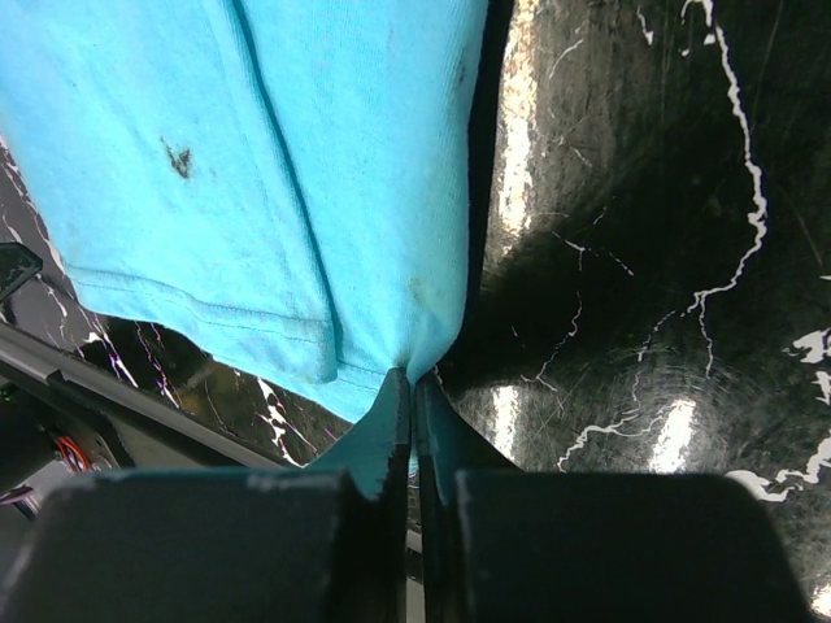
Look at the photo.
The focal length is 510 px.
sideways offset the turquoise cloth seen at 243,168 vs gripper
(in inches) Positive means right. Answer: -1.8
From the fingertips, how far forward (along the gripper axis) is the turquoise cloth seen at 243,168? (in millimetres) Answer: 35
